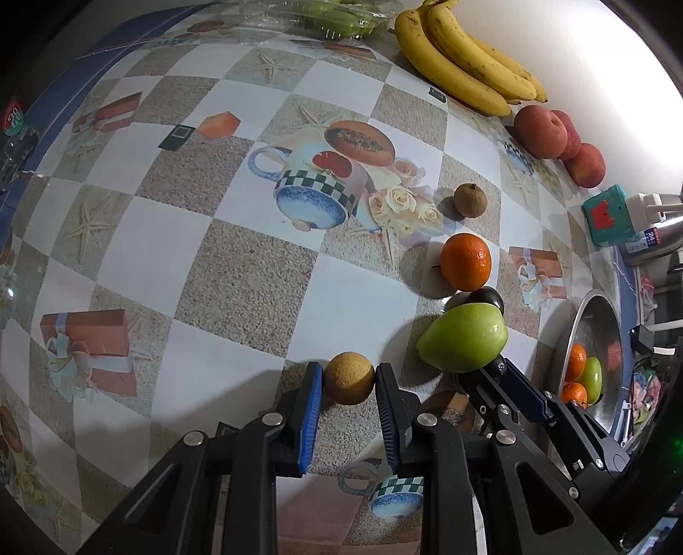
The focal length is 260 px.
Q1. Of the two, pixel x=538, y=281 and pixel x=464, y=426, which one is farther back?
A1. I'd go with pixel x=538, y=281.

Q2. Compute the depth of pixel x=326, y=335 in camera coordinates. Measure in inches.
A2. Looks like 5.6 inches.

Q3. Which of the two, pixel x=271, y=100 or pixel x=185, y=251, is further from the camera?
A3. That would be pixel x=271, y=100.

